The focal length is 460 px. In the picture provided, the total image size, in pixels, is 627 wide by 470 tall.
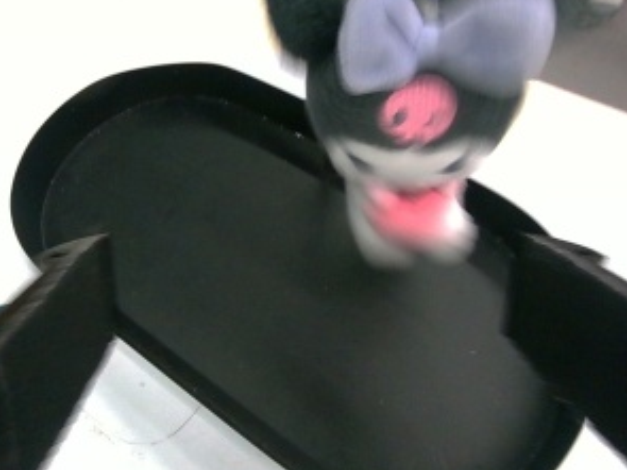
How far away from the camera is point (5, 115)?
296 millimetres

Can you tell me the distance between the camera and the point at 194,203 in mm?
259

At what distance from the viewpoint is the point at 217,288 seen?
234 mm

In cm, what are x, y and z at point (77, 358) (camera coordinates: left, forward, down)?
(4.0, 7.4, 2.1)

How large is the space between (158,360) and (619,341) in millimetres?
173

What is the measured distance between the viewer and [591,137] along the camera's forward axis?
1.007 feet

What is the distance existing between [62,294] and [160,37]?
0.313 metres

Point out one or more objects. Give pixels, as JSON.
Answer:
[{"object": "plush toy", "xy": [417, 113]}]

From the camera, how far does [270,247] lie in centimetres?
24.5

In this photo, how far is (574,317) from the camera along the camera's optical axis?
0.087 metres

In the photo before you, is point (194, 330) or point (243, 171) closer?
point (194, 330)

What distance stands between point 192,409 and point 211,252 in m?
0.081

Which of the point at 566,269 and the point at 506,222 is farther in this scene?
the point at 506,222

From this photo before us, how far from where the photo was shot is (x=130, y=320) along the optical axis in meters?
0.225

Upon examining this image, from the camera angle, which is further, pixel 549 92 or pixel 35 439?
pixel 549 92

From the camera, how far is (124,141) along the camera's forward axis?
281mm

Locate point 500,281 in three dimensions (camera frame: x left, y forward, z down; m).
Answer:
(-0.090, 0.235, 0.023)

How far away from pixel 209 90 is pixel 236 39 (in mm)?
64
